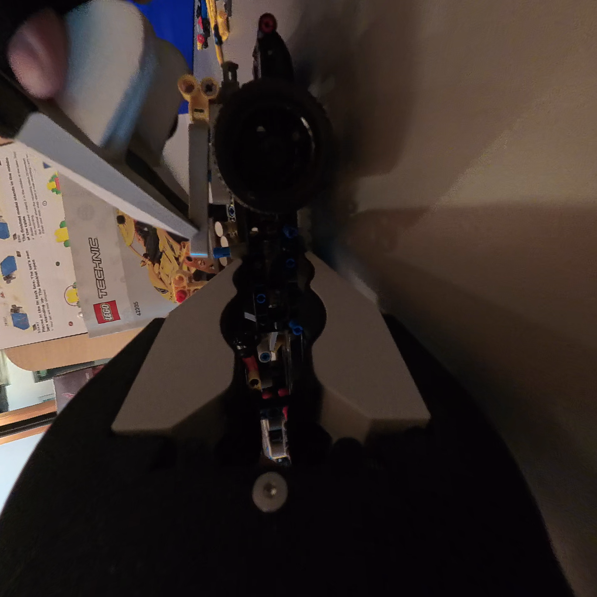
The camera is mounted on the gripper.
Prompt: What is the distance between the camera and the instruction booklet located at (x=107, y=275)?
Response: 34.6 cm

Prompt: Guess how far the spot at pixel (x=70, y=261) is from the lens.
Response: 39.5 cm

Prompt: Estimate depth: the beam located at (x=198, y=168).
Response: 12.2 cm

Prompt: How far into the scene is the spot at pixel (x=142, y=397), counting from the camera?
Response: 6.8 cm

Prompt: Distance of the black wheel located at (x=268, y=145) relative to the beam located at (x=198, y=168)?
Response: 3.5 cm

Prompt: Which is at a greater distance from the camera, the spot at pixel (x=376, y=520) or the black wheel located at (x=268, y=145)?
Response: the black wheel located at (x=268, y=145)

Prompt: Please report the distance between the lens and the spot at pixel (x=168, y=100).
Response: 12.4 cm

Prompt: Compare the depth of the spot at pixel (x=474, y=329) and the spot at pixel (x=530, y=45). Which is farther?
Response: the spot at pixel (x=474, y=329)

